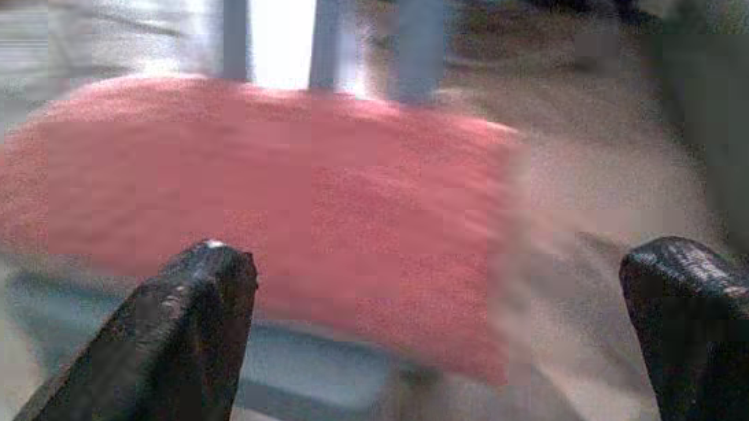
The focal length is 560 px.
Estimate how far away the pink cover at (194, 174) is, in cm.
45.1
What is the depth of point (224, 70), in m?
0.531
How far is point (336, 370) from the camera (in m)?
0.375
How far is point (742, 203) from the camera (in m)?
0.809
